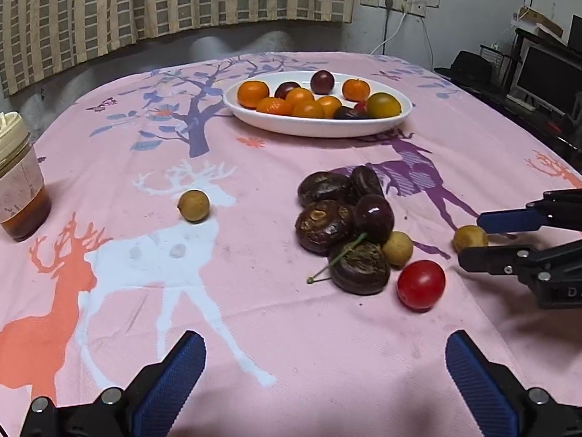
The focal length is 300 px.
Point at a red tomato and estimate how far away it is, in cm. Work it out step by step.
Position in the image: (421, 285)
Endpoints: (403, 305), (438, 264)
Span in the image = sqrt((438 - 403)^2 + (305 - 264)^2) = 54 px
True span: about 3.2 cm
Depth = focal length * true span / span in the image = 300 * 3.2 / 54 = 17.8 cm
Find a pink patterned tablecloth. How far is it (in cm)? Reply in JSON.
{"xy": [280, 369], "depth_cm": 14.4}
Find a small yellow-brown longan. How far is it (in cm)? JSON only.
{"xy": [470, 239], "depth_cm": 19.7}
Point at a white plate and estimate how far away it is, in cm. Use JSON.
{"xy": [280, 125], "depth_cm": 28.3}
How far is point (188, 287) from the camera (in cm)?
17.2
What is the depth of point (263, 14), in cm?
80.3
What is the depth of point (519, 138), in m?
0.396
